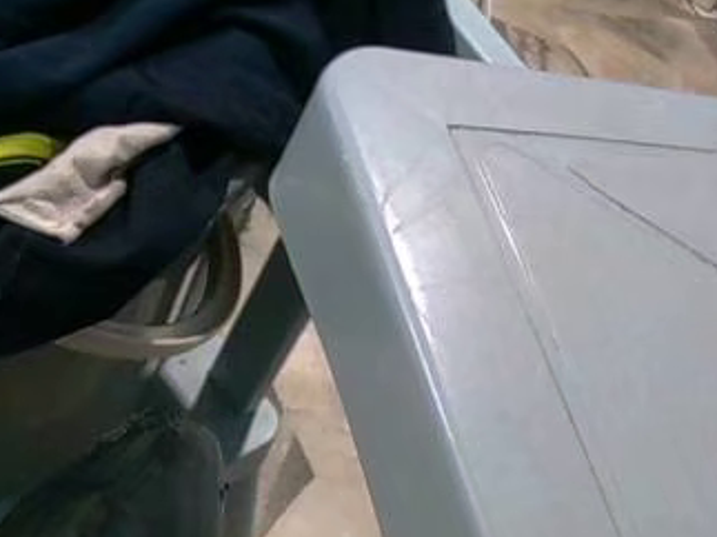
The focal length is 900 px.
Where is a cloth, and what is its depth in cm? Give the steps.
Position in the image: (63, 196)
Edges: (67, 147), (107, 211)
Span in the image = sqrt((107 - 67)^2 + (211 - 147)^2) = 75 px
Actual span ≈ 3.0 cm
Distance from the camera = focal length * actual span / span in the image = 900 * 3.0 / 75 = 36.0 cm
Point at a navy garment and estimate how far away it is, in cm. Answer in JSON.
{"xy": [63, 5], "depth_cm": 37.9}
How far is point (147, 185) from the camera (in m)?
0.373
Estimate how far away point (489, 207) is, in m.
0.212
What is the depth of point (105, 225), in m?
0.358
